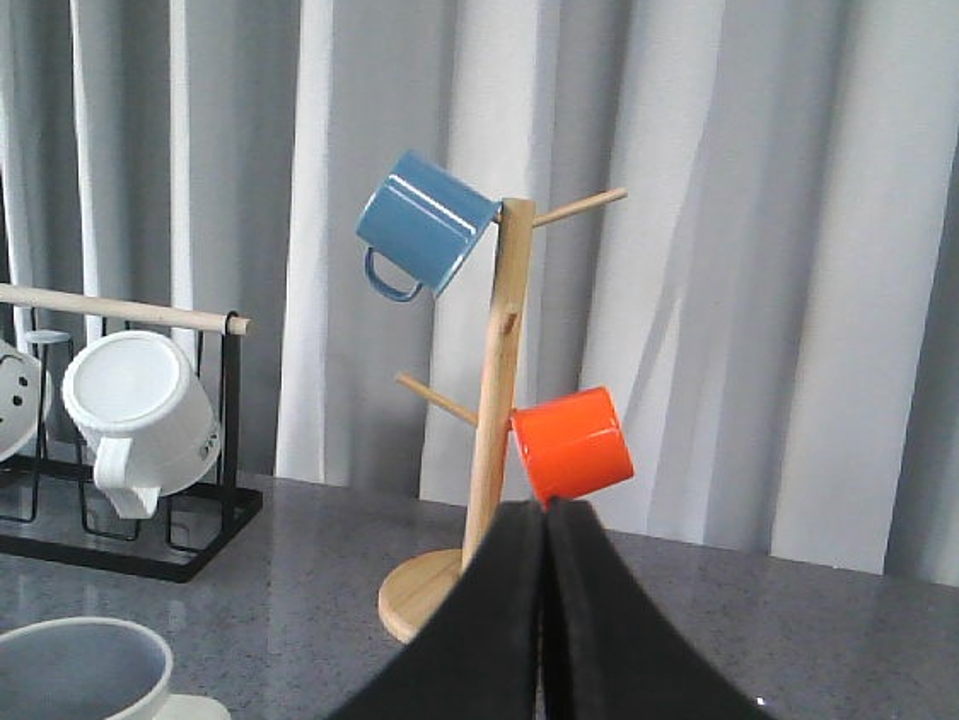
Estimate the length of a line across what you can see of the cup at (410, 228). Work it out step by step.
Actual size ≈ 6.6 cm
Edge pixels: (370, 200), (461, 263)
Apparent size = √((461 - 370)² + (263 - 200)²) = 111 px
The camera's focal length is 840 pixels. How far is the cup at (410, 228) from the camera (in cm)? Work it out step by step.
Distance = focal length · actual size / apparent size = 840 · 6.6 / 111 = 49.9 cm
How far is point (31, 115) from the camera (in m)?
0.732
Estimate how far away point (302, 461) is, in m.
0.770
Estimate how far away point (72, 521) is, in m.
0.643
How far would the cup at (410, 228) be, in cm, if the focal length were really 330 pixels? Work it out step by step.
Distance = focal length · actual size / apparent size = 330 · 6.6 / 111 = 19.6 cm
